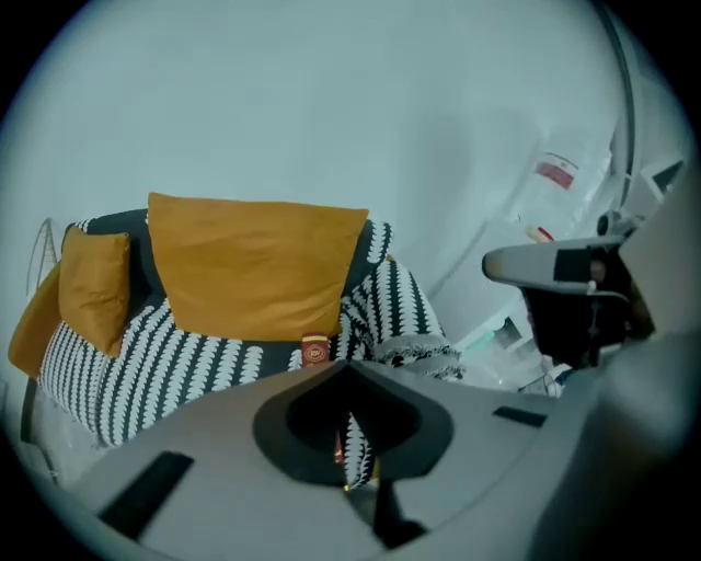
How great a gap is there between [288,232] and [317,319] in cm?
22.0

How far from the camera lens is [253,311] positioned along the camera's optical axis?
34.3cm

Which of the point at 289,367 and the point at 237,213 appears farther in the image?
the point at 289,367

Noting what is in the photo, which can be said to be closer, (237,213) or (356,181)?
(237,213)

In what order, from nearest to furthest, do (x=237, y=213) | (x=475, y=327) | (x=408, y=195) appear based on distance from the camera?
1. (x=237, y=213)
2. (x=408, y=195)
3. (x=475, y=327)

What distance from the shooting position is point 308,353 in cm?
27.0

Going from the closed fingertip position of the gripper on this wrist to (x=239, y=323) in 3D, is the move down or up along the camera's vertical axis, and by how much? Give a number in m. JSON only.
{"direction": "down", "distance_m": 0.051}

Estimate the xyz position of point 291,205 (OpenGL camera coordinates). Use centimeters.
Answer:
(-11.5, 14.9, -29.9)

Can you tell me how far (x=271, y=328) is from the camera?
37.6 cm

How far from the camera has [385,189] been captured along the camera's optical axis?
1.431ft

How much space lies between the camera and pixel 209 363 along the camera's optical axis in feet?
1.067

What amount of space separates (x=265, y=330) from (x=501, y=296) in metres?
0.792

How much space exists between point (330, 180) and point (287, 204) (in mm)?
164

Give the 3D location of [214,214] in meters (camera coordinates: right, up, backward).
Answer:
(-0.257, 0.126, -0.247)

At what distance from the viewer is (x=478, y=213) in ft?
1.726

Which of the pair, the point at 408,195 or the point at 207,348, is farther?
the point at 408,195

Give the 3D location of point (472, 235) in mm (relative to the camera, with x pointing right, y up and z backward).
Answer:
(522, 197, -600)

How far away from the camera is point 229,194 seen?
1.159 feet

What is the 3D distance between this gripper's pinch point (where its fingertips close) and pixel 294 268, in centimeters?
26.5

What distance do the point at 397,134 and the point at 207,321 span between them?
0.666 m

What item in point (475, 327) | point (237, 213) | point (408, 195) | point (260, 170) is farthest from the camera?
point (475, 327)

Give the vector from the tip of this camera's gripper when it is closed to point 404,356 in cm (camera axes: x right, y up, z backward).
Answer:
(11.4, -11.8, -23.4)

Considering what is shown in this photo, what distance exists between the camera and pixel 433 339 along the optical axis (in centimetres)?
34.9

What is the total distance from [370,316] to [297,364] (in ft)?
0.825

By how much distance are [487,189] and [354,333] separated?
27.71 inches

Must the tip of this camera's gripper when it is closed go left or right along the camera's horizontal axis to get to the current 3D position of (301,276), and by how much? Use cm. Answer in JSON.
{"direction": "left", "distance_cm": 11.2}

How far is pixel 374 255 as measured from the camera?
51.5cm
